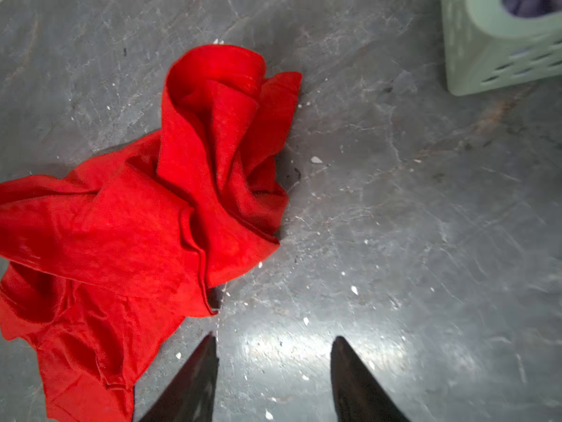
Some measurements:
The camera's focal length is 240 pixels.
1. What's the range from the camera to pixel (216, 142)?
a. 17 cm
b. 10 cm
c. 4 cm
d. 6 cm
a. 17 cm
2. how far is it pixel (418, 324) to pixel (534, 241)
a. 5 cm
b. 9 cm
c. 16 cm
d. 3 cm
b. 9 cm
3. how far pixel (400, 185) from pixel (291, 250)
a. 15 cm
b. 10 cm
b. 10 cm
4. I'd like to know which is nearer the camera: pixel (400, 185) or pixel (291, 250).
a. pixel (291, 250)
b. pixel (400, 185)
b. pixel (400, 185)
